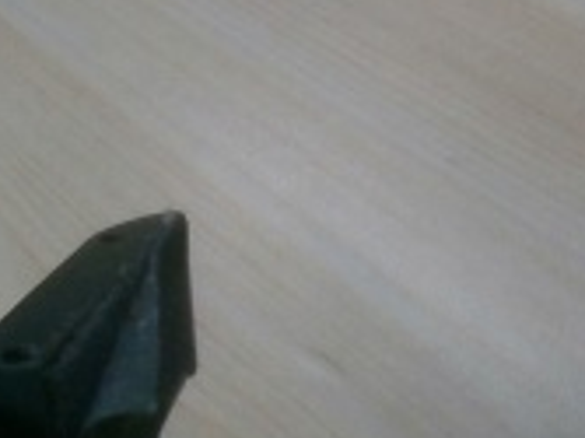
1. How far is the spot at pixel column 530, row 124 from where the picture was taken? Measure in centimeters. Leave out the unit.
15.7
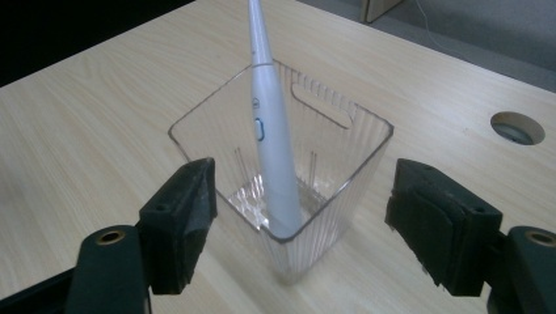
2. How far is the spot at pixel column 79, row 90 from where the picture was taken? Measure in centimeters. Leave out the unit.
38.7
